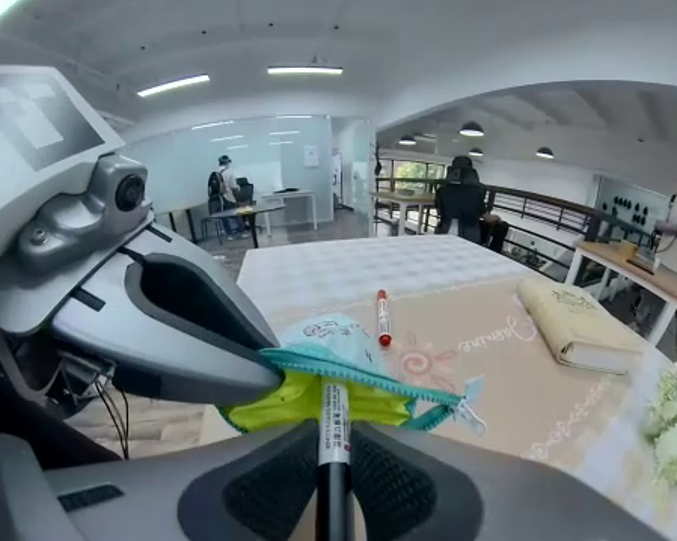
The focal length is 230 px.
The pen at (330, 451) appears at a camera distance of 8.7 cm.
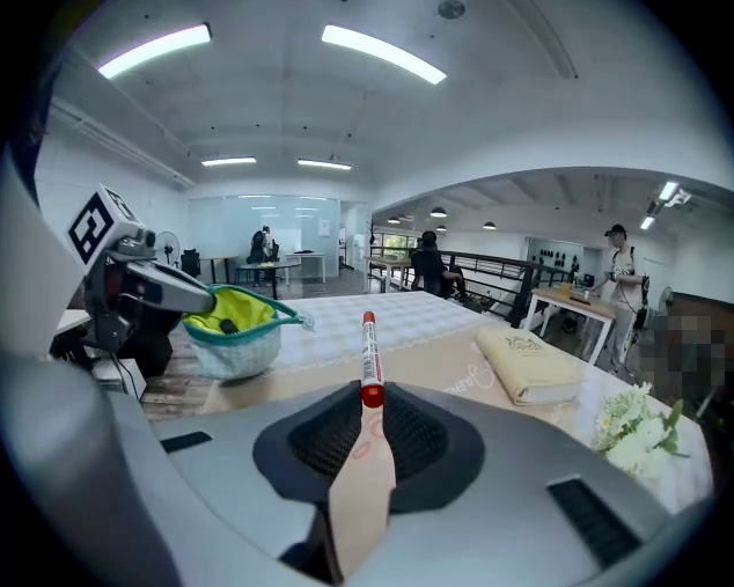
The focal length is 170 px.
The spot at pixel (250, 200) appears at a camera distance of 375.1 cm.
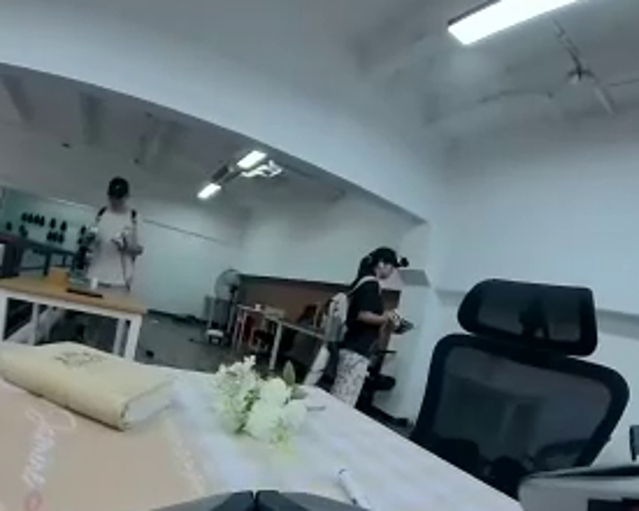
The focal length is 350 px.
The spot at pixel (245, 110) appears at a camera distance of 289.0 cm.
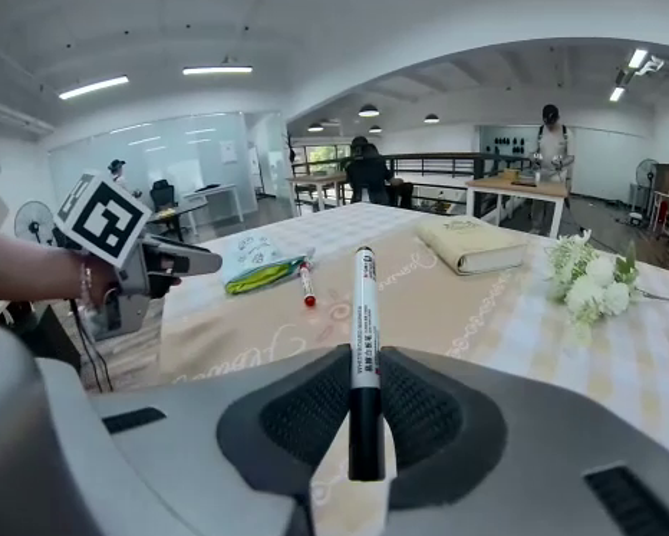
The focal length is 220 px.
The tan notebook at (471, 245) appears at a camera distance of 35.4 cm.
